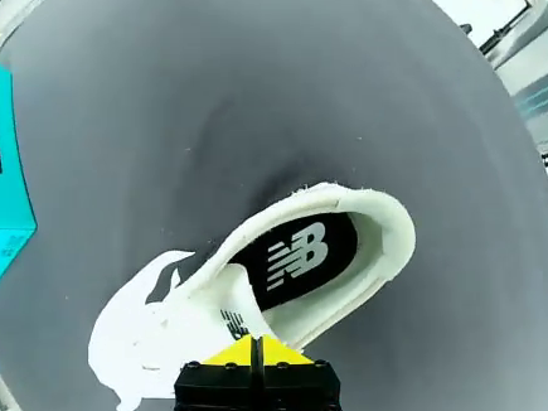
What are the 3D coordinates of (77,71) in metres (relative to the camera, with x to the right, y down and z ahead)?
(-0.261, -0.195, 0.257)

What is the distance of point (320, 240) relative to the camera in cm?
18.5

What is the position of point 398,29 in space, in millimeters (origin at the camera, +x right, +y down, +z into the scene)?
(163, -232, 263)

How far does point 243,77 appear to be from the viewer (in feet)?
0.823

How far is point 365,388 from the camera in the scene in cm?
21.8

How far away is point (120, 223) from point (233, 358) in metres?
0.210

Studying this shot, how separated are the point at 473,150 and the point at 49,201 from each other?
19.94 inches

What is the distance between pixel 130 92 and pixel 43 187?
0.161 meters

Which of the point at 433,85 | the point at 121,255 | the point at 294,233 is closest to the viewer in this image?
the point at 294,233

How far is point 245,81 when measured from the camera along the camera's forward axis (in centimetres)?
25.0

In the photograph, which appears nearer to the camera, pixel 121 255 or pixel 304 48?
pixel 121 255

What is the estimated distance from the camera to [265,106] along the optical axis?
24.7cm

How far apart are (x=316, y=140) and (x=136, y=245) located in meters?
0.199

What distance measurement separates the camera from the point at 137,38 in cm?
26.0

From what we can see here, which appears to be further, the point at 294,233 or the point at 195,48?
the point at 195,48

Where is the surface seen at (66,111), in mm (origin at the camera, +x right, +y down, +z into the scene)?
(-261, -131, 250)

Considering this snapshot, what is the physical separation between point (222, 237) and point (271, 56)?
0.196 m

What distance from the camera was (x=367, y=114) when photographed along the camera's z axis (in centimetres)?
24.7

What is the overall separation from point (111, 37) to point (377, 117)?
1.162 ft

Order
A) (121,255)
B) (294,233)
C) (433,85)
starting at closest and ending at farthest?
(294,233) → (121,255) → (433,85)

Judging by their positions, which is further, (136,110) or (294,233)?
(136,110)

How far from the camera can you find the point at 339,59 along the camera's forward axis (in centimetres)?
25.4

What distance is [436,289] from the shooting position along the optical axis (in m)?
0.230
